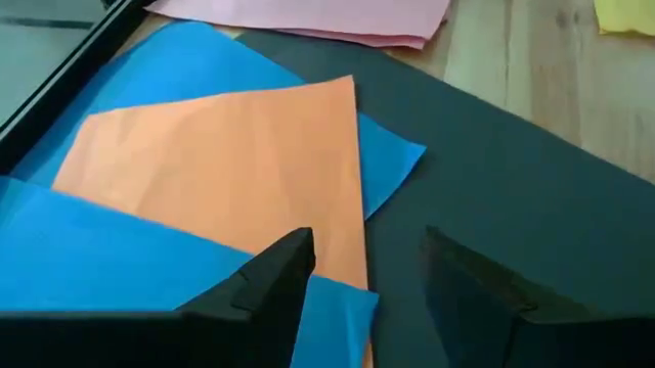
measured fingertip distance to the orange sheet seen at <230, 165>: 0.153 m
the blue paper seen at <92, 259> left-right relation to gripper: left
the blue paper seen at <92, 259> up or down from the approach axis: down
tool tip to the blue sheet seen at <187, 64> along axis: 0.222 m
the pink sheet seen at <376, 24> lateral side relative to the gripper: right
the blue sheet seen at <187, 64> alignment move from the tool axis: 0.140 m to the left and 0.058 m up
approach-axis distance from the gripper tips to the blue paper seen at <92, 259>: 0.087 m
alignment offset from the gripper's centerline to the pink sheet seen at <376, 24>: 0.029 m to the right and 0.091 m up
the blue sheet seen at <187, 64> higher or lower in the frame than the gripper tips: higher
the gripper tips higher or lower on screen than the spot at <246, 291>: higher
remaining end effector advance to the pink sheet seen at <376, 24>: 0.222 m
